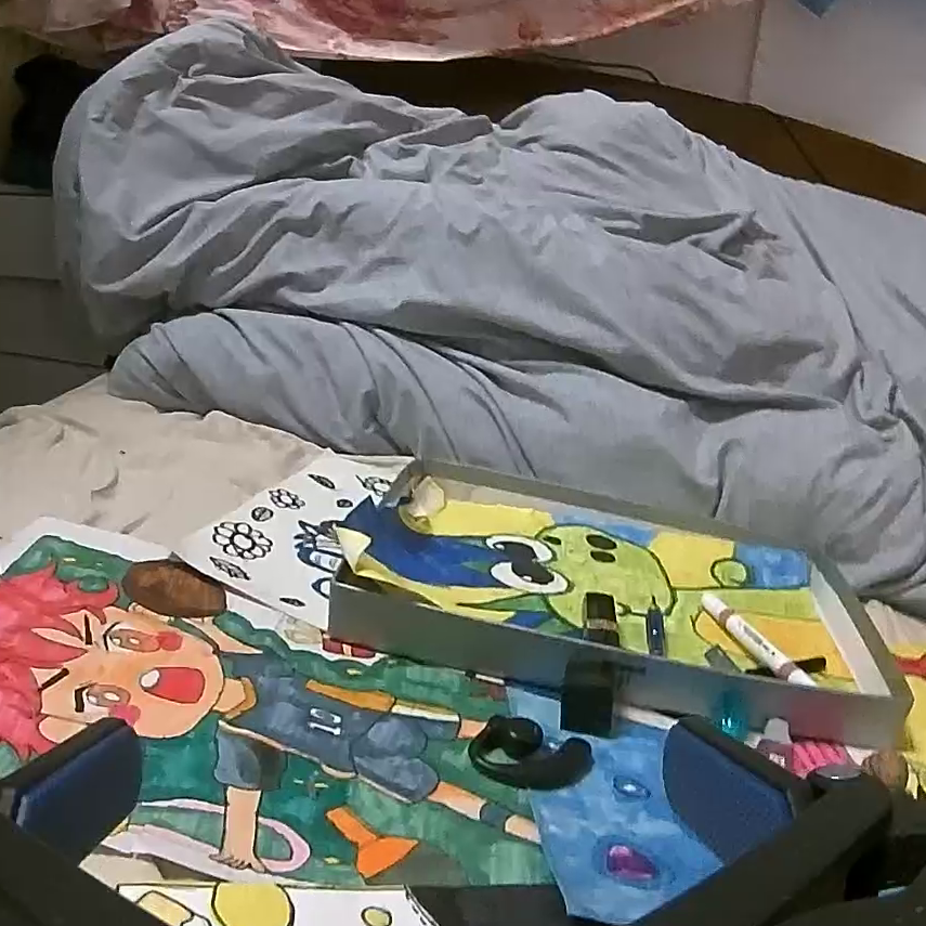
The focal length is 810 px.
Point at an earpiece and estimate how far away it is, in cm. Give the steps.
Pixel: (524, 754)
Edge pixels: (474, 738), (586, 773)
Size in the image = sqrt((586 - 474)^2 + (773 - 738)^2) = 117 px
True size ≈ 5.6 cm
Distance = focal length * true size / size in the image = 810 * 5.6 / 117 = 38.8 cm
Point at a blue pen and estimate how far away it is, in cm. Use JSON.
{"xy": [654, 629], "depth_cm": 48.9}
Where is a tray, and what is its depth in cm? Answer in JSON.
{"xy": [459, 640], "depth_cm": 43.5}
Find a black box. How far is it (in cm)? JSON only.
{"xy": [589, 694], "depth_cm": 39.7}
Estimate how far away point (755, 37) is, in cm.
120.9
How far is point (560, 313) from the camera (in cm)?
68.9
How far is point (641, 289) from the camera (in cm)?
68.6
